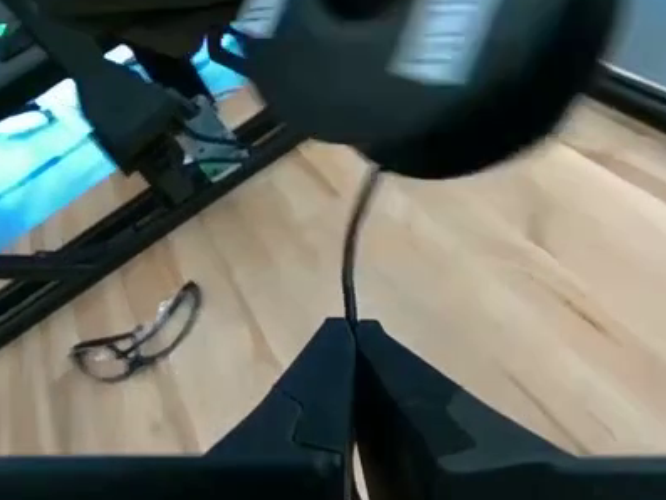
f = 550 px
Of pixel 321,94 and pixel 639,296, the shallower in depth is pixel 321,94.
The distance between the lens and pixel 492,195 is 47.3 centimeters.
Between pixel 656,146 and pixel 395,375, the nearer to the camera turns out to be pixel 395,375.
The real-world distance between pixel 639,296 and pixel 492,195 is approximately 14.3 centimeters.
From the viewpoint of this photo, pixel 39,143 is 271.5 centimeters away.
